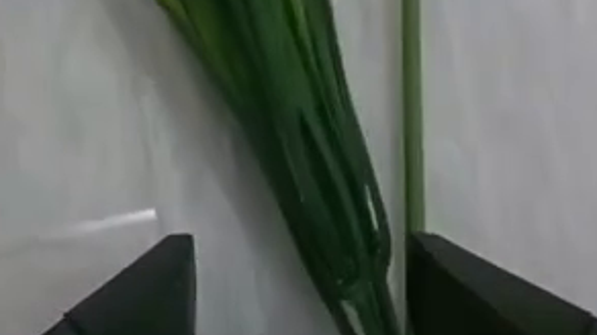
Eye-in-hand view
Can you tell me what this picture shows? A bunch of long green stems or leaves and a separate thin green stalk lie on a whitish surface, with two dark gripper fingers at the bottom.
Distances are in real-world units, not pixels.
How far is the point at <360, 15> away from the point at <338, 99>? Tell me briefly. 3.4 cm or so.
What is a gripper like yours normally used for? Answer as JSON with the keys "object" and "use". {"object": "gripper", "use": "grasping and holding things"}
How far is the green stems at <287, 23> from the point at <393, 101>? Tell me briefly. Roughly 3.7 cm in a straight line.
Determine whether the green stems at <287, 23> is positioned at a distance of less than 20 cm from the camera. yes
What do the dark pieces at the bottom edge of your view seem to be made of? They look like plastic or rubber.
